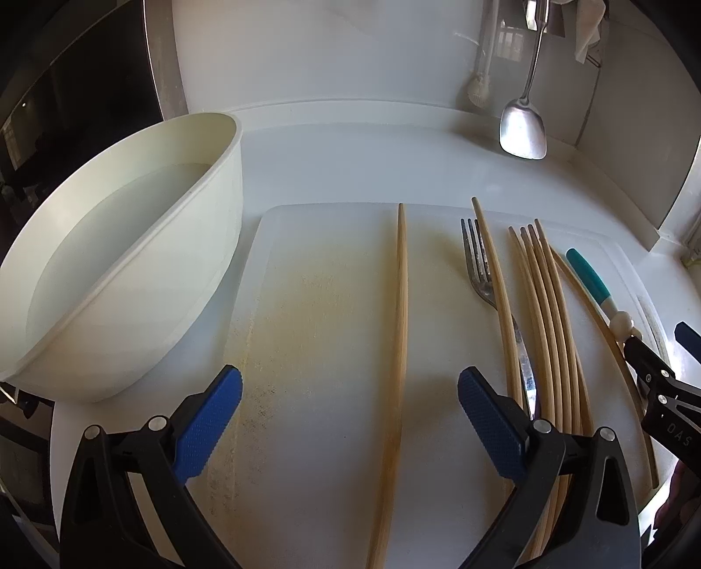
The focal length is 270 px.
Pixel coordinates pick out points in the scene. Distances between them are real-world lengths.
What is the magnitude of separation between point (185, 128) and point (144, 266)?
8.53 inches

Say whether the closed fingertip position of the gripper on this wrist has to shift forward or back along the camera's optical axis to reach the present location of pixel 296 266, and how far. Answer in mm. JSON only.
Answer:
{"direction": "forward", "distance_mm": 30}

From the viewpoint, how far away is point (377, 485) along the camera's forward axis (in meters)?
0.09

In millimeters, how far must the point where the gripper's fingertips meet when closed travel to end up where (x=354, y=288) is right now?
42

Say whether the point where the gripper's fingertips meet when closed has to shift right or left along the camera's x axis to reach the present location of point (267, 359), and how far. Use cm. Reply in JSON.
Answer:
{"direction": "left", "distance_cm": 4.1}

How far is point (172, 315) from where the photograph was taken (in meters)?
0.11

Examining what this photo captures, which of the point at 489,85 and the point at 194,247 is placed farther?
the point at 489,85

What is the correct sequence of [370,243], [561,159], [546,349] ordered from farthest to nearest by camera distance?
[561,159] > [370,243] > [546,349]

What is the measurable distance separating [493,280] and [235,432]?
15.4 cm

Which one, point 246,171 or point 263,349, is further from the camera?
point 246,171

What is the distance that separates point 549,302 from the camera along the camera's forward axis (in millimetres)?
135

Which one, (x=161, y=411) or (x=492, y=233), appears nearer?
(x=161, y=411)

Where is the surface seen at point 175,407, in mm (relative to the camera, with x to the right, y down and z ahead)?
(-93, 61, 111)

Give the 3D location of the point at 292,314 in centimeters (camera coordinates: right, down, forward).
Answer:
(-3.1, 1.2, 14.0)

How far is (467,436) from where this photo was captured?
3.98 inches

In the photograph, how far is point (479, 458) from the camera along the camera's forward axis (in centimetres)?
9.4

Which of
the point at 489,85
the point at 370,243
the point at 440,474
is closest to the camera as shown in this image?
the point at 440,474

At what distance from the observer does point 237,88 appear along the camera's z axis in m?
0.29

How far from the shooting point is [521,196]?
24.5cm

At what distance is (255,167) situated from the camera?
0.847 ft

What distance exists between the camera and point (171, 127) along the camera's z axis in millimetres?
198

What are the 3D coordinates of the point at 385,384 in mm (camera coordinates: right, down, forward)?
(16, 42, 118)

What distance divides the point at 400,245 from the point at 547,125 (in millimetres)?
489

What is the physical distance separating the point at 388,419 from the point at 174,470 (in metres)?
0.09

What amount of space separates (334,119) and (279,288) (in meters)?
0.33

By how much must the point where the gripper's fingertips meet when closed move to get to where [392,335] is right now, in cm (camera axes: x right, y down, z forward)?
(2.1, -1.3, 0.3)
